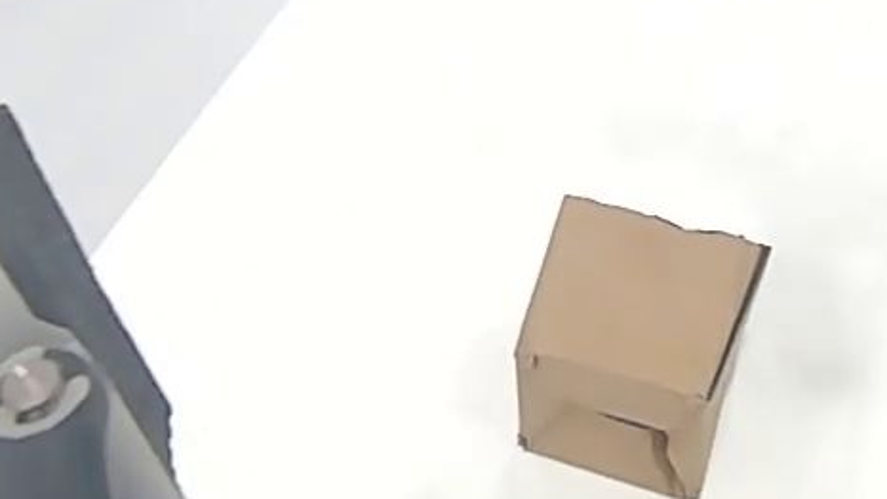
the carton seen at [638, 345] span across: 7.5 centimeters.
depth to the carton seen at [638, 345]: 32.9 centimeters.
